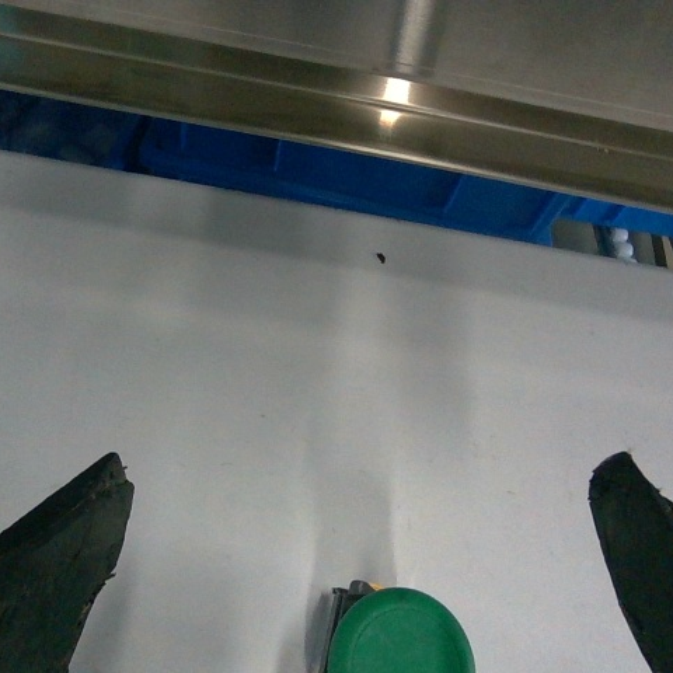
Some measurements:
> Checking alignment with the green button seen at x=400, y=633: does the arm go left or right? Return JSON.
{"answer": "right"}
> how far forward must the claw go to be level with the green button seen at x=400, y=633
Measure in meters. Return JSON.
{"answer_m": 0.008}
